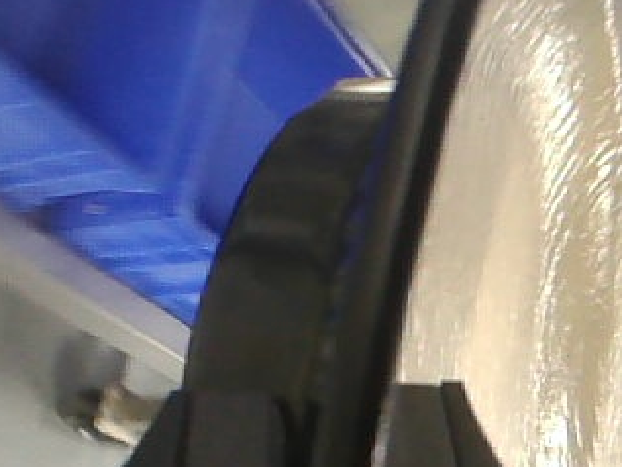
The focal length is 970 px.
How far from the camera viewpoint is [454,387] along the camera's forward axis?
111 mm

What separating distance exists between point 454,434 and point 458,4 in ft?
0.155

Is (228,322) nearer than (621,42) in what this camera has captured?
Yes

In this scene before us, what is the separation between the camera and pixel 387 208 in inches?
3.92

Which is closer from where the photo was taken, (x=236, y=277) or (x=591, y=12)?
(x=236, y=277)

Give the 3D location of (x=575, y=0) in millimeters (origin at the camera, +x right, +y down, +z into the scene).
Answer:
(52, -45, 189)

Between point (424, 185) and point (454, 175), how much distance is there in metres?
0.067

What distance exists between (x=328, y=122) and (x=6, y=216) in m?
0.764

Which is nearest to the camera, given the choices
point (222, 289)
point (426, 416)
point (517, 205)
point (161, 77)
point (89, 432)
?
point (426, 416)

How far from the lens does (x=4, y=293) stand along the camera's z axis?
4.493 feet

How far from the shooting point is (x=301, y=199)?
0.132 metres

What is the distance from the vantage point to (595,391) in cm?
24.9

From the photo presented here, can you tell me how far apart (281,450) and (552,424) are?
5.86 inches

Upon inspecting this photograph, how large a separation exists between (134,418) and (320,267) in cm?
129.9

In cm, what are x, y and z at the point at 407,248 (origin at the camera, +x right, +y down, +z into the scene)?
(1.0, 0.2, 10.1)

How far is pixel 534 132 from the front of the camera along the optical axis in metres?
0.197

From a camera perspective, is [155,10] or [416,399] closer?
[416,399]

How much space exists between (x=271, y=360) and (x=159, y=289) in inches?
34.60

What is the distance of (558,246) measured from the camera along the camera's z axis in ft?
0.714

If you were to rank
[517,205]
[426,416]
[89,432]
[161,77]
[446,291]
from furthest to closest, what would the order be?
1. [89,432]
2. [161,77]
3. [517,205]
4. [446,291]
5. [426,416]

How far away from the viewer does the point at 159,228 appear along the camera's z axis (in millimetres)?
868

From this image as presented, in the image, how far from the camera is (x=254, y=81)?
0.975 metres

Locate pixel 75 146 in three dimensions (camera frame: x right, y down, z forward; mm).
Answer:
(-186, -69, 766)
